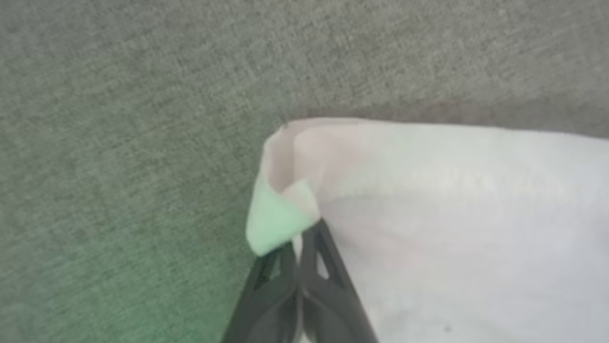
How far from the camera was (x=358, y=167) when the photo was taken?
0.097m

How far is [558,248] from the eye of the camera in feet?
0.332

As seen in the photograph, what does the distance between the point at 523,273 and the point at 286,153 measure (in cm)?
6.8

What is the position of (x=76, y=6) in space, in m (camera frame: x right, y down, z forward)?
(-0.052, -0.038, 0.088)

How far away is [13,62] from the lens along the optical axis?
3.53 inches

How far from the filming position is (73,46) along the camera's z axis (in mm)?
90

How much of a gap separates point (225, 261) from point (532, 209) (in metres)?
0.078

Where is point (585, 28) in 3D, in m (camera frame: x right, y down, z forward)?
(0.072, -0.036, 0.098)

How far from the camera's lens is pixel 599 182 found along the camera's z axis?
0.321 ft

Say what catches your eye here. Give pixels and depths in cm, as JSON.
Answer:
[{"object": "white sleeve", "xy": [518, 267], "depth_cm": 10.2}]

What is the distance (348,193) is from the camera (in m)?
0.098

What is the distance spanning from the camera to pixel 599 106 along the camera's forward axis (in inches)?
4.02

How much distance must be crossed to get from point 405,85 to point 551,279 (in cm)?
6.3

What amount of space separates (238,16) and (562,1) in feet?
0.263

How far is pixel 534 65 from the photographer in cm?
9.9
